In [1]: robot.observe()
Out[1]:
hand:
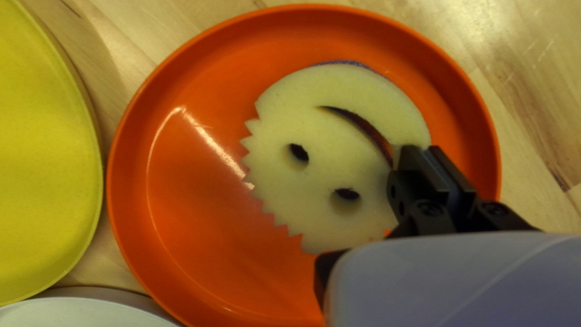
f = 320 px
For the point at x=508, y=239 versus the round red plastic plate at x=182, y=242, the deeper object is the round red plastic plate at x=182, y=242.
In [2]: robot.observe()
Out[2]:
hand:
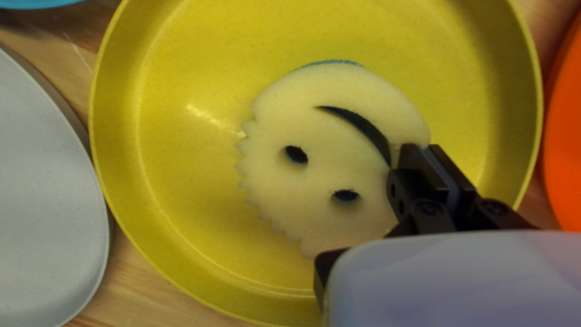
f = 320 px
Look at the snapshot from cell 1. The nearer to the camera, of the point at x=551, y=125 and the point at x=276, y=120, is the point at x=276, y=120.
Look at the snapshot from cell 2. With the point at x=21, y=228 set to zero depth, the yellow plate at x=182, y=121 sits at -3.8 centimetres.
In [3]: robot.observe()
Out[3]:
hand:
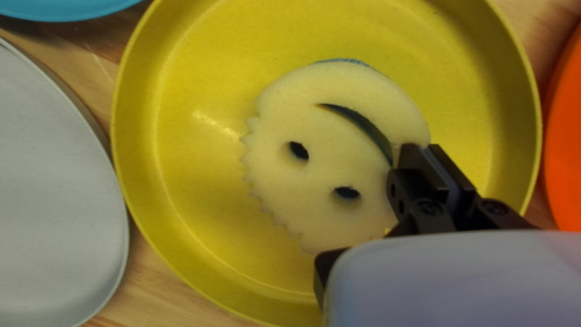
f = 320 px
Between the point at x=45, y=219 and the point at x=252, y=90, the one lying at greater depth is the point at x=45, y=219.
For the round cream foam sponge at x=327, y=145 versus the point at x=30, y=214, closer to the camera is the round cream foam sponge at x=327, y=145.
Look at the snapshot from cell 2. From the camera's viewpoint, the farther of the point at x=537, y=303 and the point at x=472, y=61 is the point at x=472, y=61.
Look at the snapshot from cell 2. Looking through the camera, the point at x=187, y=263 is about 23.1 centimetres away.
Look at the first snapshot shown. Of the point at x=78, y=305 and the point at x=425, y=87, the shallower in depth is the point at x=425, y=87.
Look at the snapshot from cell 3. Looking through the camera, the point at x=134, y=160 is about 21.0 centimetres away.
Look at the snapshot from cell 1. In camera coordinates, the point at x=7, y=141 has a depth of 20.8 centimetres.
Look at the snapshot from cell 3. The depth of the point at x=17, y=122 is 21.9 centimetres.
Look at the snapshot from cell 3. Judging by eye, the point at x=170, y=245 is 22.8 centimetres from the camera.
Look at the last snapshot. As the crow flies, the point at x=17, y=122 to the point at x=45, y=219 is 7.5 centimetres.
